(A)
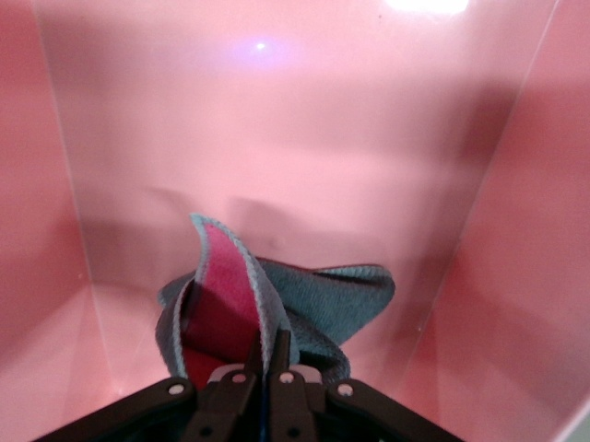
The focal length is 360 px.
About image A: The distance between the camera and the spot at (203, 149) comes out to 176 mm.
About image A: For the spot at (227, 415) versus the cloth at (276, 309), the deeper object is the cloth at (276, 309).
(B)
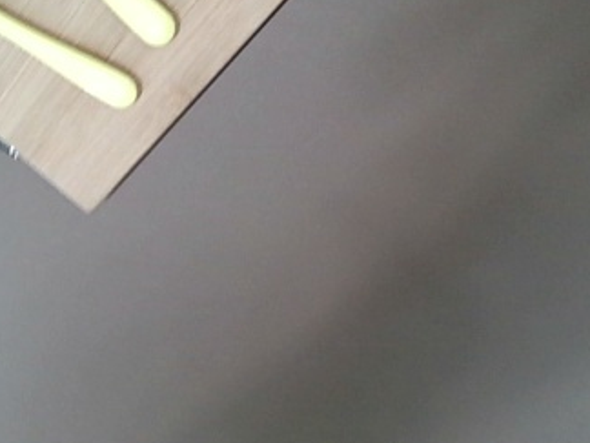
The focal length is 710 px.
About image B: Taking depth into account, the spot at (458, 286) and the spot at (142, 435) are 287 mm apart.
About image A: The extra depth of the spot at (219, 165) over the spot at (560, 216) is 33 mm.
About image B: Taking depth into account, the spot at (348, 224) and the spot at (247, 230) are 67 mm apart.
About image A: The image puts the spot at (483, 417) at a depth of 185 mm.
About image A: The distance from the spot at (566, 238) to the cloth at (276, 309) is 126 mm.
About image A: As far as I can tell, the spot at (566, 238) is 144 mm from the camera.
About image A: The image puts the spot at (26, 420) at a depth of 170 mm.
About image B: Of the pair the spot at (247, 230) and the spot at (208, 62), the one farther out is the spot at (247, 230).
